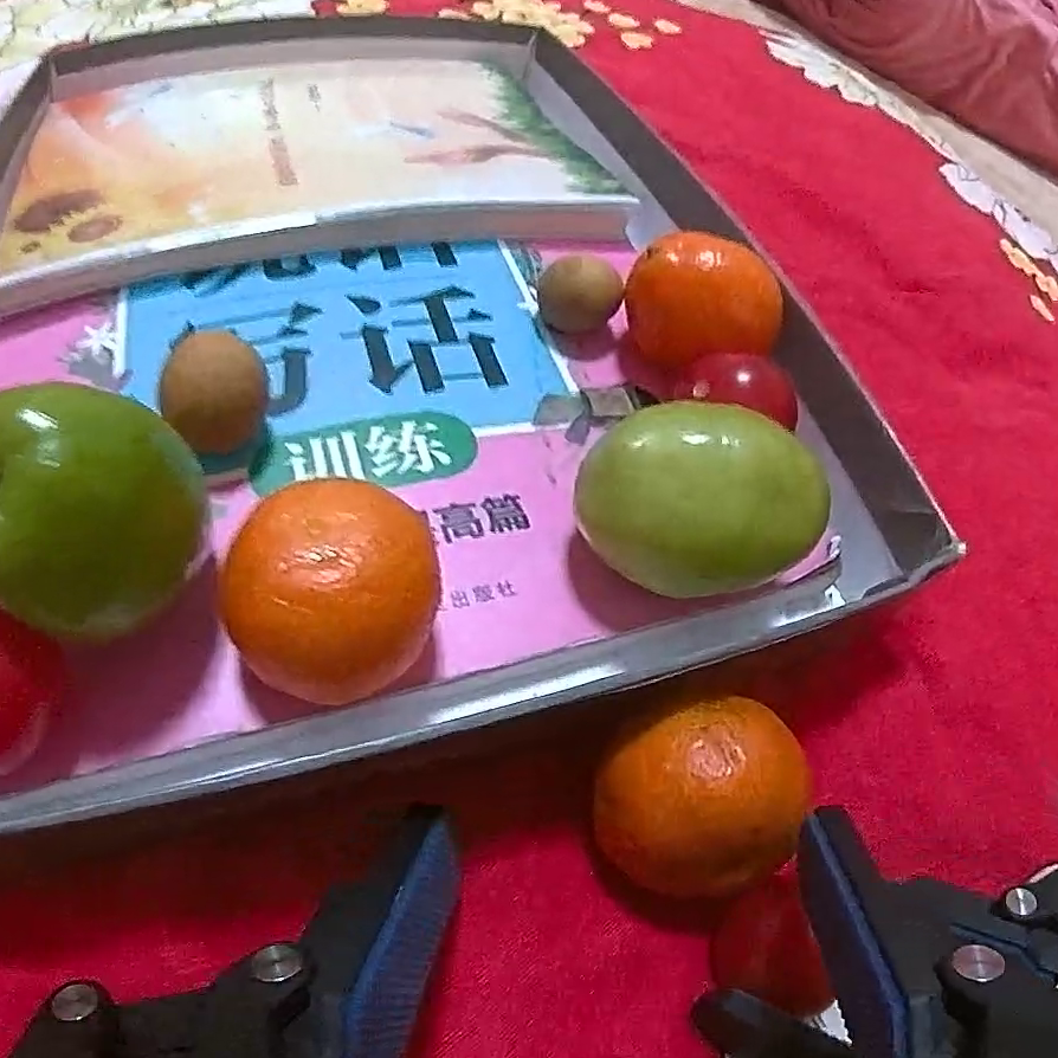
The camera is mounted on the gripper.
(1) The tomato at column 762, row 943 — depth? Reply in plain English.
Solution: Judging by eye, the tomato at column 762, row 943 is 128 millimetres from the camera.
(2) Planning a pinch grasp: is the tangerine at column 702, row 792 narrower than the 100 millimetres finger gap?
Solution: Yes
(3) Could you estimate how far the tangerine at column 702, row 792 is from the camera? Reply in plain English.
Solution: The z-distance from the camera to the tangerine at column 702, row 792 is 119 millimetres.
